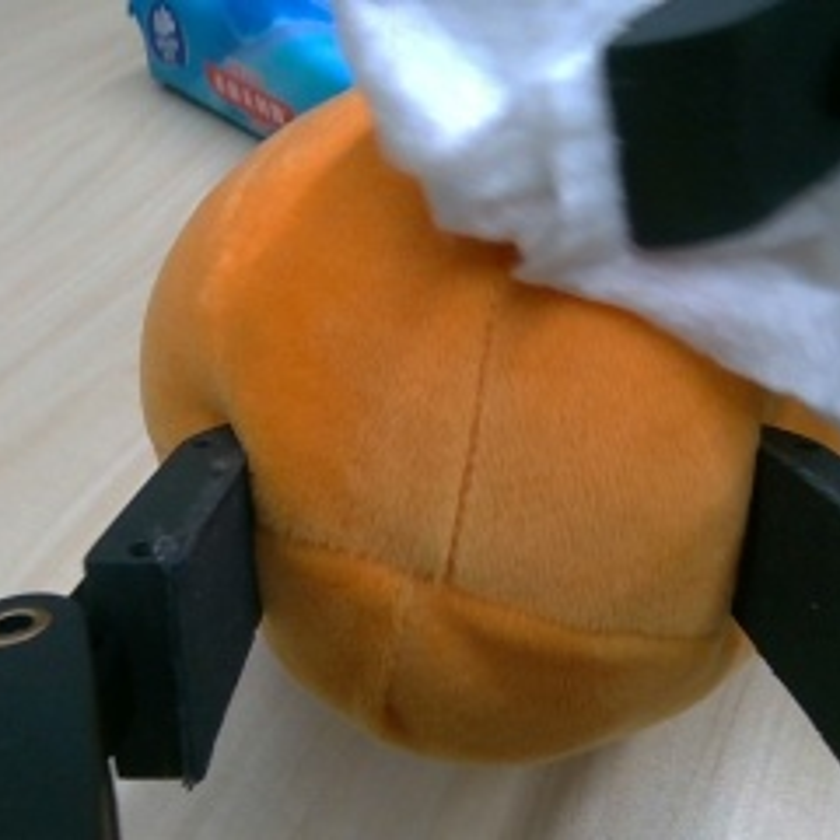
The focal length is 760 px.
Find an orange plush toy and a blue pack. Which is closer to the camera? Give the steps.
Orange plush toy: at (502, 446), depth ≈ 7.7 cm
Blue pack: at (243, 54), depth ≈ 30.1 cm
Comparison: 7.7 < 30.1
Closer to the camera: orange plush toy
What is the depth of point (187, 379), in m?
0.095
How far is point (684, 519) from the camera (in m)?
0.079
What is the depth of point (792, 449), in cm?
8.5
